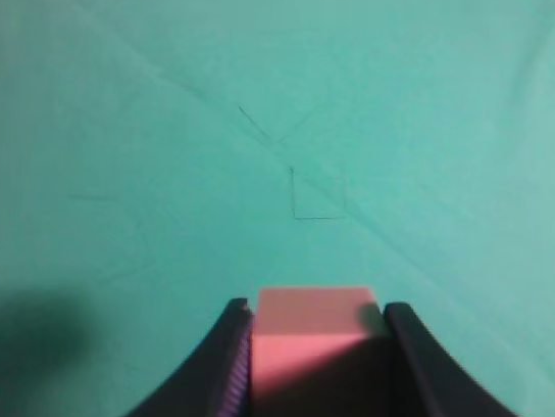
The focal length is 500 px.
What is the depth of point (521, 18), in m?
0.296
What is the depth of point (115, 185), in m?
0.270
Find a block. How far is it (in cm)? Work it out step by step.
Position in the image: (320, 338)
Opposite edges: (252, 370), (388, 370)
Span in the image = 388 − 252 = 136 px
True span ≈ 2.8 cm
Distance = focal length × true span / span in the image = 500 × 2.8 / 136 = 10.3 cm
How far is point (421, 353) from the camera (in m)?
0.092
